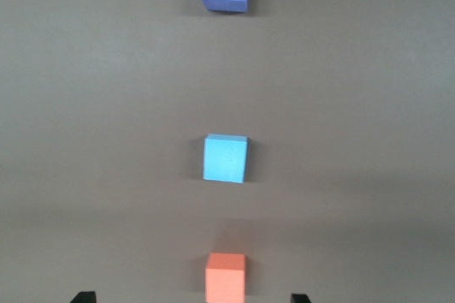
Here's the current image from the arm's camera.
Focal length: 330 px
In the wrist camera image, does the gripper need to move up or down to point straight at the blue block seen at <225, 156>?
Up.
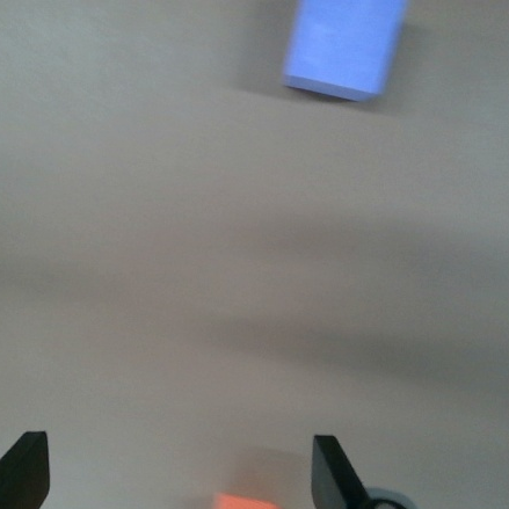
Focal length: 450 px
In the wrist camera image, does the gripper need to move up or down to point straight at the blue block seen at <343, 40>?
Up.
